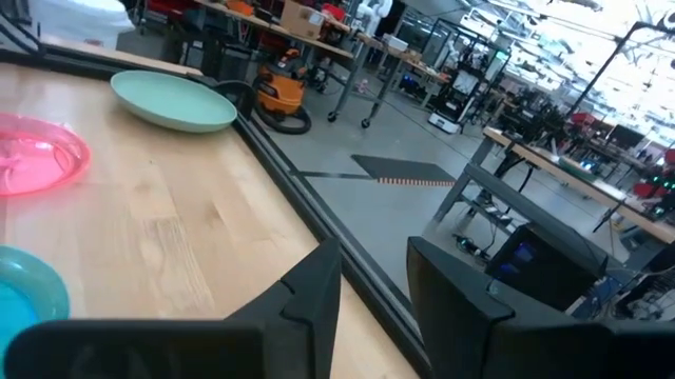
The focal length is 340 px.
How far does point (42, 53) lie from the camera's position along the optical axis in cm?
53.1

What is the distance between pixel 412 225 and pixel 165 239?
94.28 inches

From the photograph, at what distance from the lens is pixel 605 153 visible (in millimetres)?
2500

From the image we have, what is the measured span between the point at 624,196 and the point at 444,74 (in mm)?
3614

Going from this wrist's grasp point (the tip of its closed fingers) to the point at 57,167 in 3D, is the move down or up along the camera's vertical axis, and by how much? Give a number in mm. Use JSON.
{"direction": "up", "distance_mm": 46}

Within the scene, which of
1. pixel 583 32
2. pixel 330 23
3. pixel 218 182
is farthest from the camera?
pixel 583 32

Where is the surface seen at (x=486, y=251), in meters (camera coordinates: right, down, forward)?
(1.176, 0.460, 2.706)

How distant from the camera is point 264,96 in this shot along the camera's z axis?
3119 mm

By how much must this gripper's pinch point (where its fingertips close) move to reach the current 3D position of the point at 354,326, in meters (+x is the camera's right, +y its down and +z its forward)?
(0.006, 0.120, 0.244)

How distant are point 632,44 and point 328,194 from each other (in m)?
3.893

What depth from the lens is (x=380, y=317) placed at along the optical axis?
0.374 metres

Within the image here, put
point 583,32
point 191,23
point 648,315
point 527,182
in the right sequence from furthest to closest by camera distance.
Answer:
point 583,32, point 527,182, point 191,23, point 648,315

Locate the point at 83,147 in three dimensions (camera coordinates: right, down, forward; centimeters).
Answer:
(-30.1, -5.4, 40.1)

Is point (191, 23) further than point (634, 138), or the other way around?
point (191, 23)

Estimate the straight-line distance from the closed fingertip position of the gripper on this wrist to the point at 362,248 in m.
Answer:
1.993

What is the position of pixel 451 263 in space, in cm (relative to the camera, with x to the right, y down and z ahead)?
(2.8, 1.7, 8.4)

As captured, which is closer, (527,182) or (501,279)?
(501,279)

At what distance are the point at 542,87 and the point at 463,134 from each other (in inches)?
49.51

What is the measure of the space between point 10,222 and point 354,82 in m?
3.971

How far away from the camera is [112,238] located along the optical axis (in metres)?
0.322

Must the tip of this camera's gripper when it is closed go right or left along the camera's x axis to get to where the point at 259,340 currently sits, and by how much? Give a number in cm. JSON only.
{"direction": "left", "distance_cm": 1.9}

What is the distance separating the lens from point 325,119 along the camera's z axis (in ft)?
12.892

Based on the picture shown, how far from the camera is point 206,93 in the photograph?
0.656 metres

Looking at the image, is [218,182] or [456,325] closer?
[456,325]

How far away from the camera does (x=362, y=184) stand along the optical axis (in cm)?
284.0

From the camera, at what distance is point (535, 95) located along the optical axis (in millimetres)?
4784

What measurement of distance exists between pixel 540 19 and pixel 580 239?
400.4 centimetres
